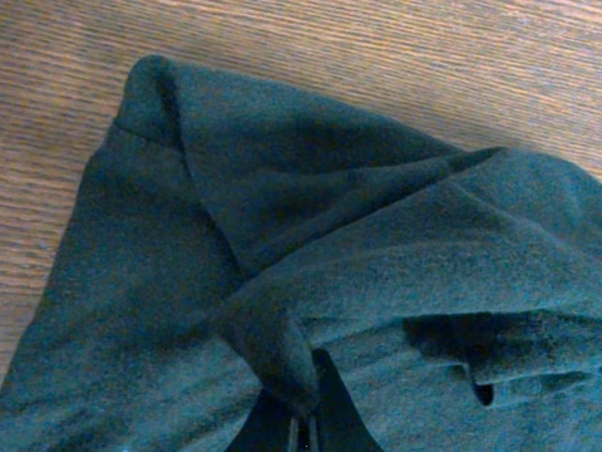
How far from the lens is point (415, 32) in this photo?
0.15m

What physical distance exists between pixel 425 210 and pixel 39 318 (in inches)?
4.56

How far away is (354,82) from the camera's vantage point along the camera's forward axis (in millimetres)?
140

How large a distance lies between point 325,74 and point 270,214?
0.05 m

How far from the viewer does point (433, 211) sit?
127mm

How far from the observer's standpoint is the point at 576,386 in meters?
0.15

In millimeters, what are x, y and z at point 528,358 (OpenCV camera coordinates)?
(79, 46, 138)

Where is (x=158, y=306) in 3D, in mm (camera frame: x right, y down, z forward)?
(-41, 23, 118)

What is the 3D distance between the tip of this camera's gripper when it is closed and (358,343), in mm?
39

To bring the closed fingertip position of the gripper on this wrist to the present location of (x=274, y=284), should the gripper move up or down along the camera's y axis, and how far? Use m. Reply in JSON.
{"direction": "up", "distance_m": 0.018}

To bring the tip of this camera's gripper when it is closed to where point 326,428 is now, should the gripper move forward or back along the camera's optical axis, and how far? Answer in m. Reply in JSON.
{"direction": "back", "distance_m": 0.035}

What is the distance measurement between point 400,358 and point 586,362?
0.225 feet

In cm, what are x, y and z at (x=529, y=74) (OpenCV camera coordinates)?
(9.0, -5.9, 15.7)

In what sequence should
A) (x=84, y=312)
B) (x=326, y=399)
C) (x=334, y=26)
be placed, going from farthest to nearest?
(x=334, y=26)
(x=84, y=312)
(x=326, y=399)

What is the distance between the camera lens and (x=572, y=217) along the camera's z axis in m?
0.14

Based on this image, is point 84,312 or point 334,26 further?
point 334,26

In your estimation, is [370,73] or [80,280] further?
[370,73]

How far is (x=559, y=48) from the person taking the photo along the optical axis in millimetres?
161

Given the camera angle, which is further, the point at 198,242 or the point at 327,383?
the point at 198,242

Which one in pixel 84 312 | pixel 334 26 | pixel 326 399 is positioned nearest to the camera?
pixel 326 399

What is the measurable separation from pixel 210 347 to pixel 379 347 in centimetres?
5.4

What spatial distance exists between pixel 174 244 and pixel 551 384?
142 mm

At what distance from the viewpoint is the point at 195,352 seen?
118 millimetres

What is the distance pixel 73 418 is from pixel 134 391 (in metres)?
0.02

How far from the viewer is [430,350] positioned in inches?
5.36

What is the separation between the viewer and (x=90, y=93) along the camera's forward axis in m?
0.12

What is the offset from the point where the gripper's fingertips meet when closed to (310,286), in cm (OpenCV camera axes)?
(0.2, -1.8, 1.4)
